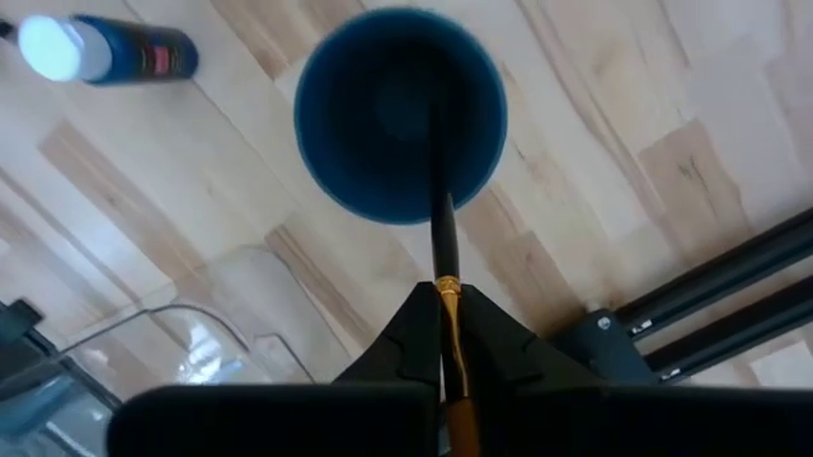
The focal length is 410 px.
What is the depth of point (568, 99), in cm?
27.5
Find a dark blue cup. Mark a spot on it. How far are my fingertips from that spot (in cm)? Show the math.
Where the fingertips would meet: at (446, 300), depth ≈ 10.9 cm
Dark blue cup: at (399, 61), depth ≈ 24.8 cm
Ahead = object depth - fingertip depth = 24.8 - 10.9 = 13.9 cm
Right of the fingertips ≈ -1.5 cm
Down from the fingertips ≈ -12.0 cm
Distance = sqrt(ahead^2 + right^2 + down^2) = sqrt(13.9^2 + (-1.5)^2 + (-12.0)^2) = 18.4 cm
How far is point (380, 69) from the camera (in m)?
0.248
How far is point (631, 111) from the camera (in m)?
0.276
